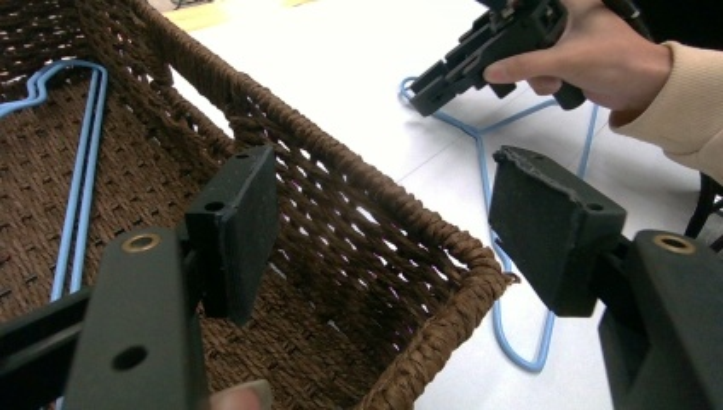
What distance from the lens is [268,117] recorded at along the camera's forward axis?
172mm

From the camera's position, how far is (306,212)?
0.595 ft

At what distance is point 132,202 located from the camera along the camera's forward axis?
251 millimetres

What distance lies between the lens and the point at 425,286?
14.5 cm

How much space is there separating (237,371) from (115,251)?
0.15 metres

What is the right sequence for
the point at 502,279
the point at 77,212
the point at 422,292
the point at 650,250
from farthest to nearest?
the point at 77,212 > the point at 422,292 > the point at 502,279 > the point at 650,250

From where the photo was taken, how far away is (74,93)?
30.9cm

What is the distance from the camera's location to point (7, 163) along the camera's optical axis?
10.03 inches

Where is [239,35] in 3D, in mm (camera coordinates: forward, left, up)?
(419, 139, 193)

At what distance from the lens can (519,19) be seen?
0.28 m

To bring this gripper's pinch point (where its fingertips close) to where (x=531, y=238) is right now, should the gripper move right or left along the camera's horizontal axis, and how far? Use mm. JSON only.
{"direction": "right", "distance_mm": 39}

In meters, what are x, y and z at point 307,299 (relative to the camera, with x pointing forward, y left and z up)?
(0.224, 0.032, -0.057)

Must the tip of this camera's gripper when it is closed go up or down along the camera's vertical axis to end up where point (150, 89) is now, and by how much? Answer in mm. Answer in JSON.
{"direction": "up", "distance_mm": 74}

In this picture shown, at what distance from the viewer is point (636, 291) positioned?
6.7cm

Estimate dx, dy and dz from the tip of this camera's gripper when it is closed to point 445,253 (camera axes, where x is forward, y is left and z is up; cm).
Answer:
(2.1, -2.5, -2.2)

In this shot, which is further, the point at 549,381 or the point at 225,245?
the point at 549,381

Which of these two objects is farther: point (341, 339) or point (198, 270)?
point (341, 339)

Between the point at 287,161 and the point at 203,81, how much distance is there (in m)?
0.07

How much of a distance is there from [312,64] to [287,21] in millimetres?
100

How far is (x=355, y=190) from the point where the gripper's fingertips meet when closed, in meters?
0.04

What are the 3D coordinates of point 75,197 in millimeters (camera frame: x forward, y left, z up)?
(241, 188, 5)

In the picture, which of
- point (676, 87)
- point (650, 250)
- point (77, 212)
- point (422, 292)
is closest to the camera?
point (650, 250)

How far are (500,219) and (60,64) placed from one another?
1.226 ft

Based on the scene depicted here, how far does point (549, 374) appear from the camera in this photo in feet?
0.73

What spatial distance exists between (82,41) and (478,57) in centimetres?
33.5

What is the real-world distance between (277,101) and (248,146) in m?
0.04

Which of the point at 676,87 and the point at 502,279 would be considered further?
the point at 676,87
